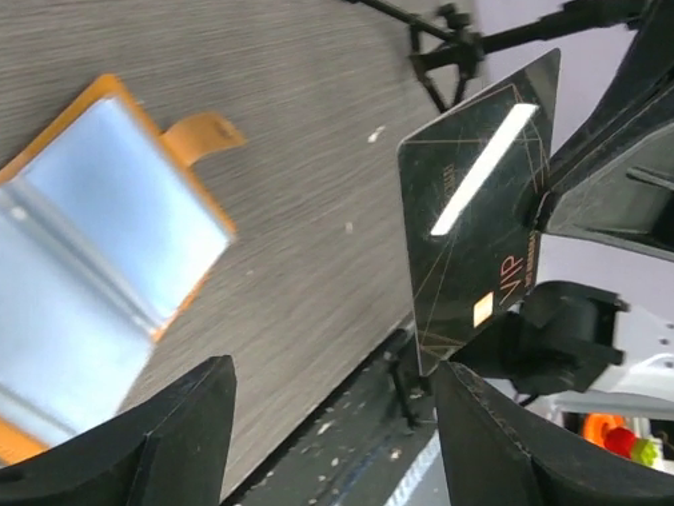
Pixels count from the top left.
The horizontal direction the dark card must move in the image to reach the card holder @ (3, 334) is left.
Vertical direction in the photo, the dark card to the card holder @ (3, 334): down.
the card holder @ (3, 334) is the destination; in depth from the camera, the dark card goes farther
